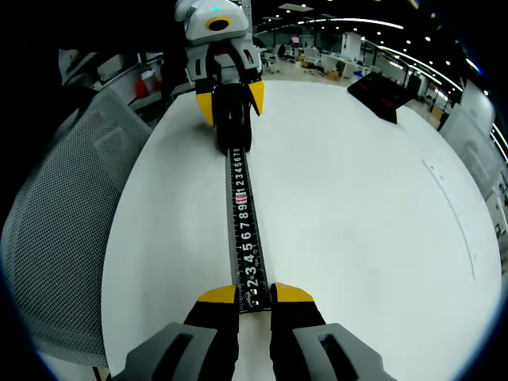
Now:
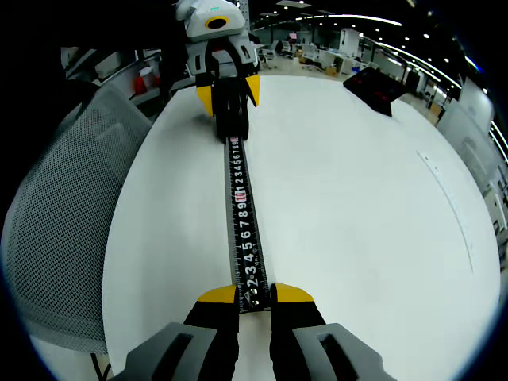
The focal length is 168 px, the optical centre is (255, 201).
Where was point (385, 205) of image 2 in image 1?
[391, 218]
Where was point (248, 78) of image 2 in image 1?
[251, 85]
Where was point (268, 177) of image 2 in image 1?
[271, 190]
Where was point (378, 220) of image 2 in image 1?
[383, 234]
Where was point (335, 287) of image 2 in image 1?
[338, 305]
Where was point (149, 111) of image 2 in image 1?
[151, 114]
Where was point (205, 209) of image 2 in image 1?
[205, 223]
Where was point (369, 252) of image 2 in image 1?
[374, 268]
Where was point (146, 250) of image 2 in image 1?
[145, 264]
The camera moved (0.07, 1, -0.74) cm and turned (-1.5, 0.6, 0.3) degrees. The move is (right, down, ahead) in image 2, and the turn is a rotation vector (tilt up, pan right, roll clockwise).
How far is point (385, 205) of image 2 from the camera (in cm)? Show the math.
In image 1: (391, 218)
Lens distortion: too large to triangulate
Depth by eye ~ 16.0 cm
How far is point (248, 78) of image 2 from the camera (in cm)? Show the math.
In image 1: (251, 85)
Lens distortion: too large to triangulate
Depth by eye ~ 19.3 cm
